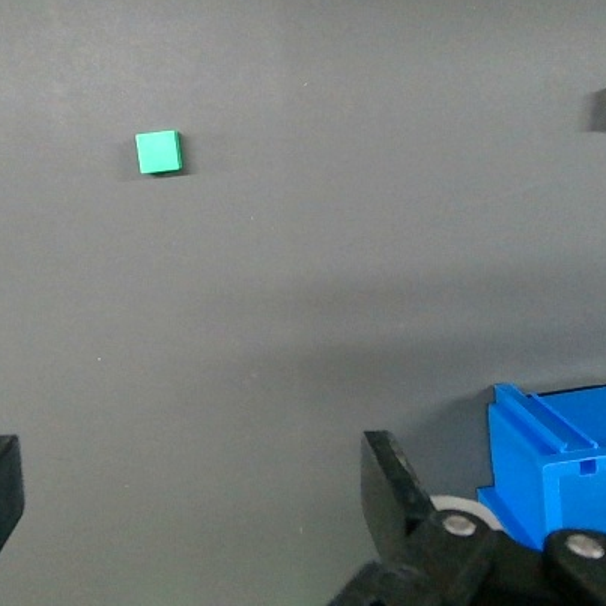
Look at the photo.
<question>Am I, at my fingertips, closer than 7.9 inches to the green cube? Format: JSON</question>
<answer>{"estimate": false}</answer>
